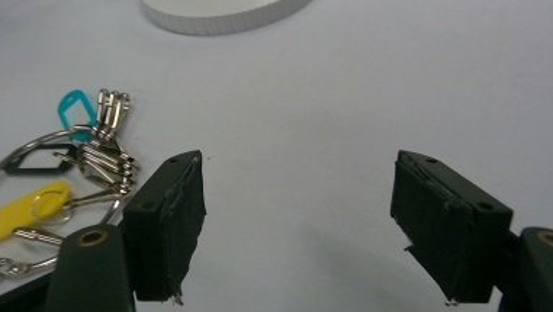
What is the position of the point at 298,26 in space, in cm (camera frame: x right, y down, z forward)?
(1.6, -9.8, 23.7)

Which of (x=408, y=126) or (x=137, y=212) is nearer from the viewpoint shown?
(x=137, y=212)

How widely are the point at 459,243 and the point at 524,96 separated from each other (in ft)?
0.52

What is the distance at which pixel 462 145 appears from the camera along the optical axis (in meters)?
0.17

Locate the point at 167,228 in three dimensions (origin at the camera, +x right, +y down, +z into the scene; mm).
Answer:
(-24, 16, 68)

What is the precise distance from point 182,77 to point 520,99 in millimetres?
208

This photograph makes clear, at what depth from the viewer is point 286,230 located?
0.15 metres

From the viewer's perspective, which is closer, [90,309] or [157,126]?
[90,309]

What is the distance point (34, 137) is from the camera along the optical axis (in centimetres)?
20.1

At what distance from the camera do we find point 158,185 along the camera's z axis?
0.247ft

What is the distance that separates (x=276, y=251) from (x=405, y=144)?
0.09 metres

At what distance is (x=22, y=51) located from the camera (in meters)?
0.26

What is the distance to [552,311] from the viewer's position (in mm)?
50

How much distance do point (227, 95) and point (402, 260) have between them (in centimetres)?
13.8

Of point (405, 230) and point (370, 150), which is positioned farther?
point (370, 150)

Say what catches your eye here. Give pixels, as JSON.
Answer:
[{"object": "ring", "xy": [52, 190]}]

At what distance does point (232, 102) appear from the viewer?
0.20m

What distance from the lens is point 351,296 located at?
0.13 m
